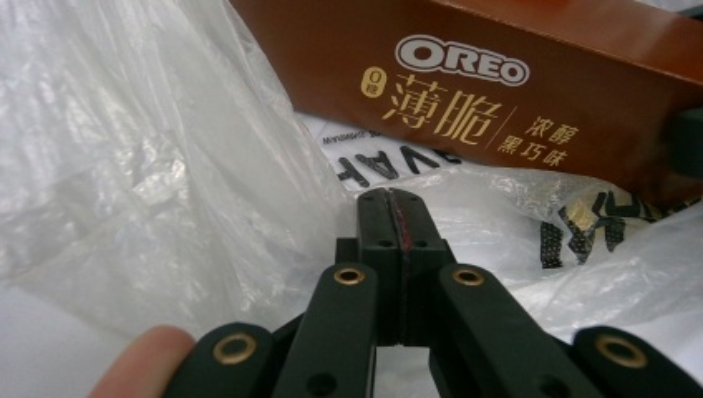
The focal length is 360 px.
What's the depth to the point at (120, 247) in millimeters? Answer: 84
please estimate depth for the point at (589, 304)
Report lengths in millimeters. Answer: 100
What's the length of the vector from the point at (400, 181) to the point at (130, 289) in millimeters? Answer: 77
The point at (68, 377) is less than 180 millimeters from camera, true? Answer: Yes
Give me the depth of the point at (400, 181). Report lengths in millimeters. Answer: 112
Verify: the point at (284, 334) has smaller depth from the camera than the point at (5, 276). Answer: Yes
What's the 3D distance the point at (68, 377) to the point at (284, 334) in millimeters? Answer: 57
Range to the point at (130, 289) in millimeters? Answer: 81
